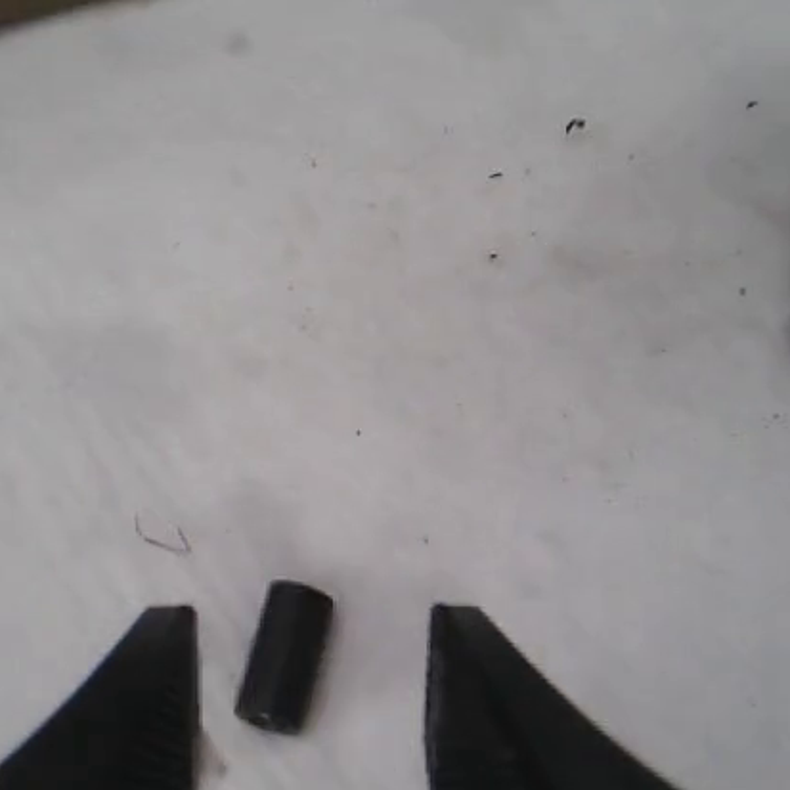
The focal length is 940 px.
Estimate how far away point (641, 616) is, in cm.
26.3
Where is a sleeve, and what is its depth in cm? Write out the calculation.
Pixel: (285, 657)
Opposite edges: (266, 731), (305, 585)
Apparent size = sqrt((305 - 266)^2 + (731 - 585)^2) = 151 px
True size ≈ 3.7 cm
Depth = focal length * true size / apparent size = 940 * 3.7 / 151 = 23.0 cm
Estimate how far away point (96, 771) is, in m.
0.079
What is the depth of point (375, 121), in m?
0.323
